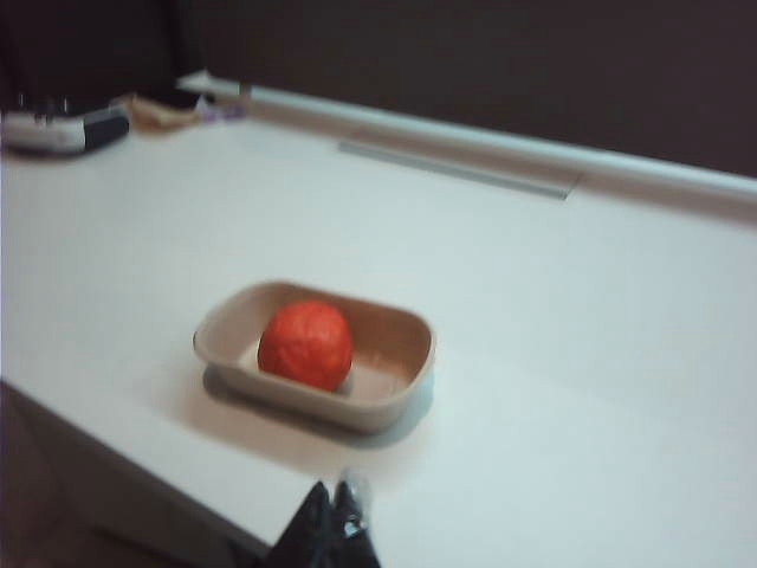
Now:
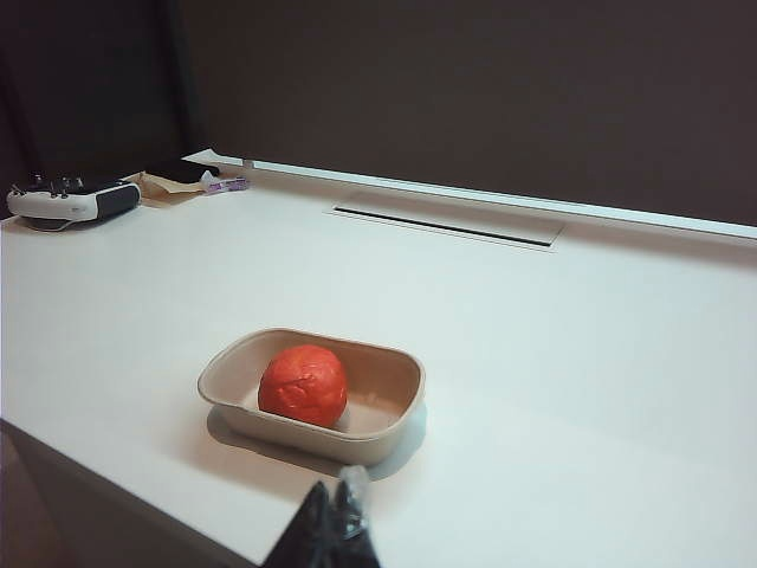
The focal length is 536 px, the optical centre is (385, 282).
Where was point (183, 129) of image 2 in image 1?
[177, 54]
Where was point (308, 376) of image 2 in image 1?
[311, 337]
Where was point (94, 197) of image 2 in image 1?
[81, 126]
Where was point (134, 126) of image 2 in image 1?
[122, 45]
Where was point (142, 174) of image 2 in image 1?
[133, 97]
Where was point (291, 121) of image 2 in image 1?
[293, 47]
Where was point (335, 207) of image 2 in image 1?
[338, 144]
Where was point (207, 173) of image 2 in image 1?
[202, 102]
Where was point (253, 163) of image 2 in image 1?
[251, 91]
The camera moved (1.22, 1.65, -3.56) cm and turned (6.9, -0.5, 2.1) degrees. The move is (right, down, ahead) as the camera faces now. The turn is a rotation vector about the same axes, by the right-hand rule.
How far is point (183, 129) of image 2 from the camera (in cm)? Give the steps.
In image 1: (177, 54)
Lens distortion: small
Without the rotation = (177, 54) rotated by (-6.9, 0.5, -2.1) degrees = (184, 135)
Disparity in y = 135 − 129 = 6 px, too small to triangulate
Estimated depth ≈ 125.5 cm
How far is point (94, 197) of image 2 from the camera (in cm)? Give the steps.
In image 1: (81, 126)
Lens distortion: small
Without the rotation = (81, 126) rotated by (-6.9, 0.5, -2.1) degrees = (91, 205)
Disparity in y = 205 − 197 = 8 px, too small to triangulate
Estimated depth ≈ 89.2 cm
